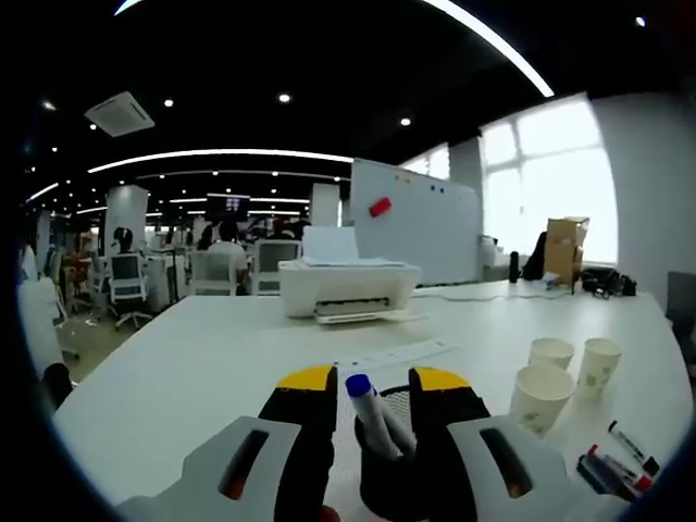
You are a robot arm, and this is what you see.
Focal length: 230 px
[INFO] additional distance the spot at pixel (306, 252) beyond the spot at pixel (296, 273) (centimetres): 30.1
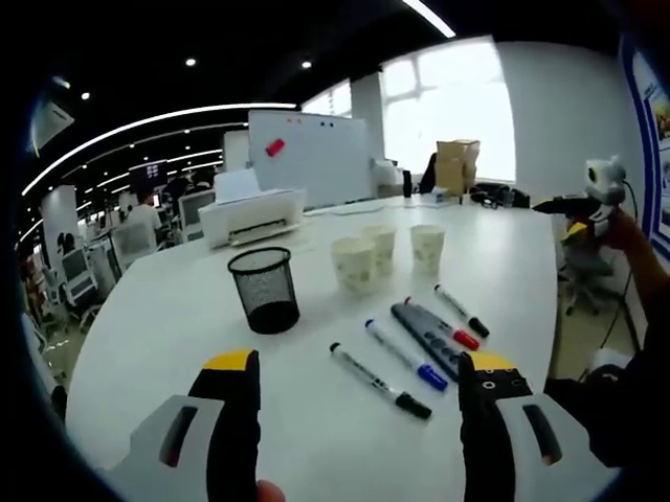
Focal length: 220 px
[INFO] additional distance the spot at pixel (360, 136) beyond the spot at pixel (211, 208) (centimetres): 81.2
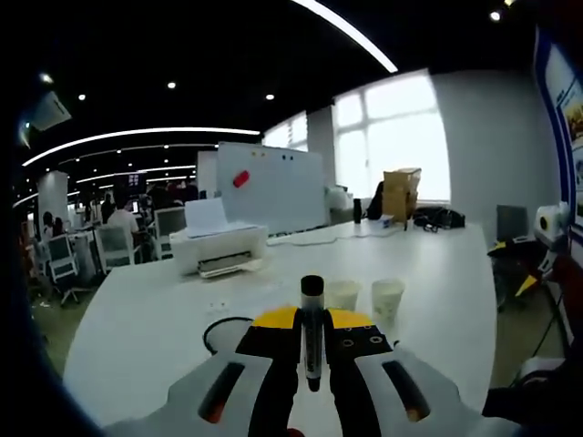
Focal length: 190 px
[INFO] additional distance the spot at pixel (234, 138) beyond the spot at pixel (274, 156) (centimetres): 332.6
